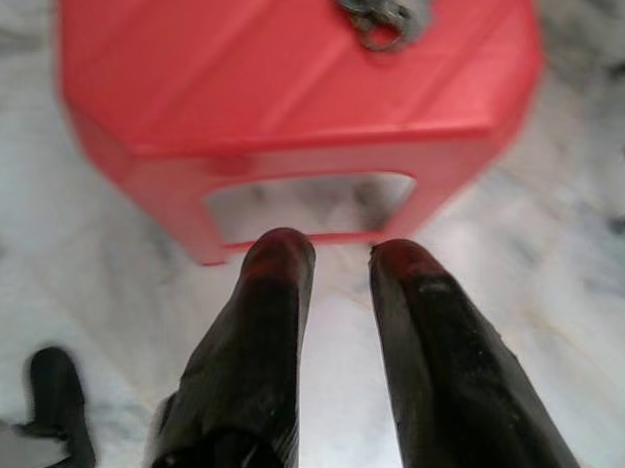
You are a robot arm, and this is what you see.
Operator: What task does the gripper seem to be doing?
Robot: Possibly reaching for the small metal item.
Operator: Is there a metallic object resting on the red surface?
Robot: Yes, there is.
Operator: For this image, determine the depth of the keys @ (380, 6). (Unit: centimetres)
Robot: ~19.9 cm.
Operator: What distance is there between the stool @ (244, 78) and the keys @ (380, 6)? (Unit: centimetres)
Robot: ~7.5 cm.
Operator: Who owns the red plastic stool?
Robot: Can't tell from the photo.
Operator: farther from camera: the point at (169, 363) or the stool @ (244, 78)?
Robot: The point at (169, 363).
